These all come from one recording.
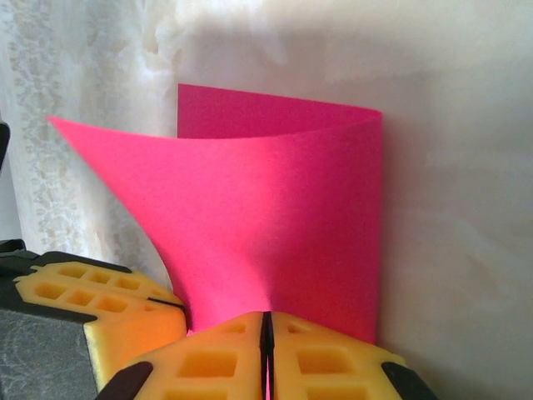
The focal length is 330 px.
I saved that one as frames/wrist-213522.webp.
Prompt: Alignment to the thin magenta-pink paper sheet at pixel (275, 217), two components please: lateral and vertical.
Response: Right by 0.2 cm, up by 3.3 cm.

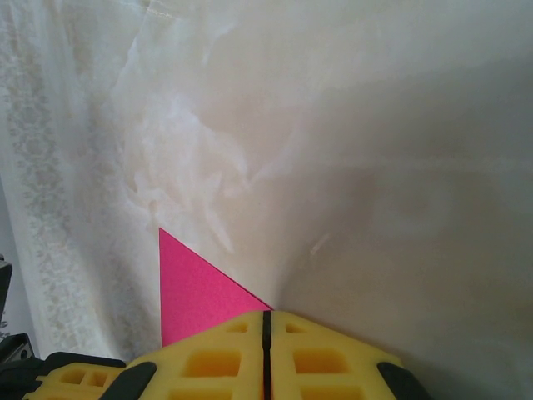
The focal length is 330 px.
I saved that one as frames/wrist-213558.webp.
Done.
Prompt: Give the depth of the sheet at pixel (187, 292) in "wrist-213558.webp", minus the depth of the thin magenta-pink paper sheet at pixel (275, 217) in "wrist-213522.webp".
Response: 5.0 cm.

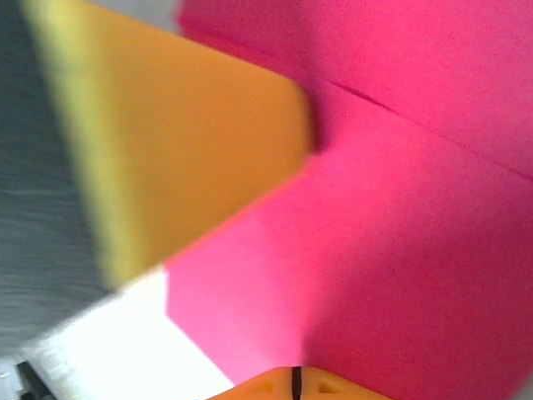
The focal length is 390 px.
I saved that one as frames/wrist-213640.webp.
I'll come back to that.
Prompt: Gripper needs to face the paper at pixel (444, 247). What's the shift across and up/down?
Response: Right by 2.3 cm, up by 4.5 cm.

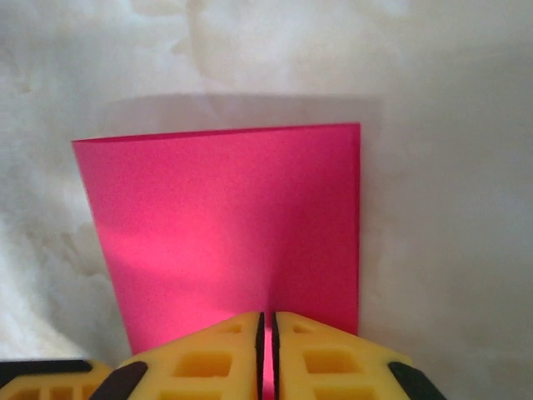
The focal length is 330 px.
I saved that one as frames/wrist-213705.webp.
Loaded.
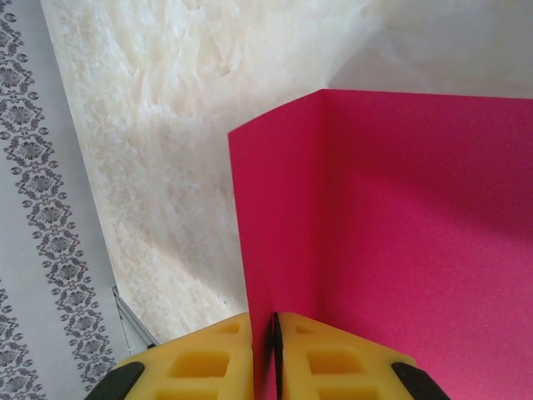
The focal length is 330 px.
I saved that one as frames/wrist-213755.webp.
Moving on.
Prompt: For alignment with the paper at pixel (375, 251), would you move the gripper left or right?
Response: Right.

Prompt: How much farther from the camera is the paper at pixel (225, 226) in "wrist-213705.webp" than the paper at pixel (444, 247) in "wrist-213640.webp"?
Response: 3.4 cm.

